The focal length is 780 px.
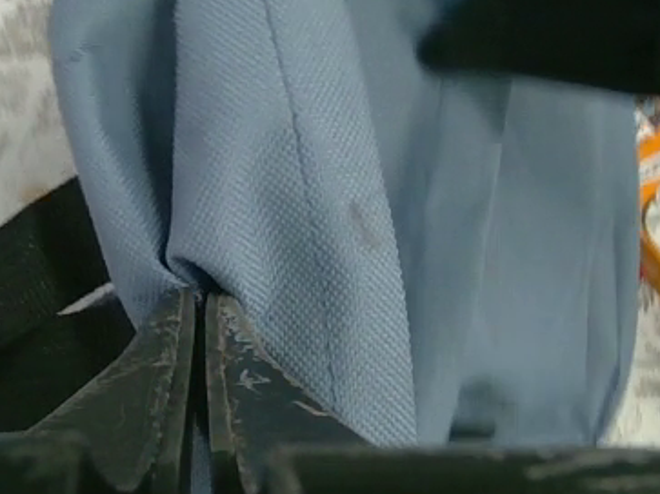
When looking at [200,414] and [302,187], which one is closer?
[200,414]

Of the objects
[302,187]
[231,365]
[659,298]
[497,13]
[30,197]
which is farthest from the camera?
[659,298]

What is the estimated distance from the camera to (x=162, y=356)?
0.104 m

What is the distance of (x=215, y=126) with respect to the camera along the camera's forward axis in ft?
0.497

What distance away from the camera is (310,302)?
0.502 feet

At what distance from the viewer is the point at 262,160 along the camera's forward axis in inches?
6.00

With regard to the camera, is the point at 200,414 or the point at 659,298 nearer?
the point at 200,414

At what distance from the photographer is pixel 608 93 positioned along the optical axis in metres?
0.259

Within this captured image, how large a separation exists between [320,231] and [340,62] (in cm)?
3.6

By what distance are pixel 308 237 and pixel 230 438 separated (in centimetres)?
7.8

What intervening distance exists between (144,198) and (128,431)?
83mm

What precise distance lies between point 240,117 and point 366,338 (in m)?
0.050

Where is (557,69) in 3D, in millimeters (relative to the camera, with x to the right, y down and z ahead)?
(72, -57, 262)

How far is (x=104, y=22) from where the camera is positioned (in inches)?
6.31

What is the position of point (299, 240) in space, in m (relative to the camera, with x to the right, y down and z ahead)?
(-0.007, -0.001, 0.153)

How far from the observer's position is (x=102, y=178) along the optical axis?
15.4cm

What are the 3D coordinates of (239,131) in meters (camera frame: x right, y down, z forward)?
(-0.018, -0.023, 0.152)

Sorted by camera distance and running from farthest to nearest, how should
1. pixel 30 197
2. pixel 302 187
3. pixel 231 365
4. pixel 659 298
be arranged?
pixel 659 298, pixel 30 197, pixel 302 187, pixel 231 365

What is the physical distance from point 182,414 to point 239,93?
8.1cm

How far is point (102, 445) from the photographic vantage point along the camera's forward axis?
2.96 inches

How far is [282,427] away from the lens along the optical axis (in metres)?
0.084

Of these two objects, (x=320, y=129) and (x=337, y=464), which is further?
(x=320, y=129)

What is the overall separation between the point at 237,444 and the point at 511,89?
25.6 cm
